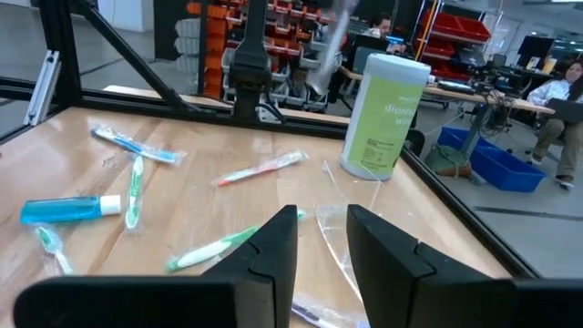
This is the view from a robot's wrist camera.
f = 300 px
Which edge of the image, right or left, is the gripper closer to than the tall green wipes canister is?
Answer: Left.
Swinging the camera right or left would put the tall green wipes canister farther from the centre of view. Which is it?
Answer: Left.
